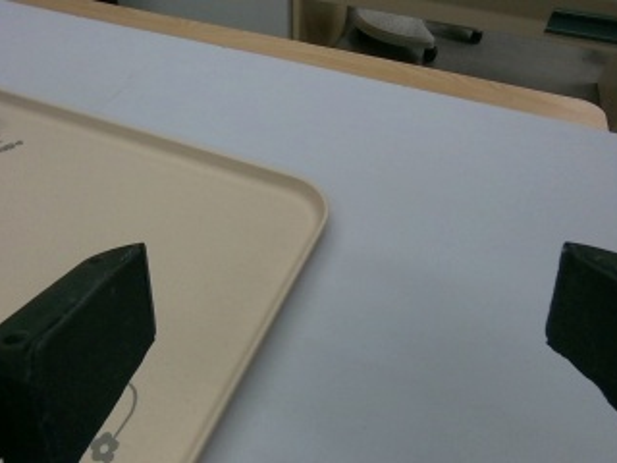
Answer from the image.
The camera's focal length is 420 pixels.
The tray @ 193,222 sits 269 mm from the camera.
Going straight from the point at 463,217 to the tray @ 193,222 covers 180 mm.
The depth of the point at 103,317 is 77 mm.
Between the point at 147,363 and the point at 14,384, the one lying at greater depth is the point at 147,363.
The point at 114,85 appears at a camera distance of 387 mm.
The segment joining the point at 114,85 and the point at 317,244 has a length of 264 mm.
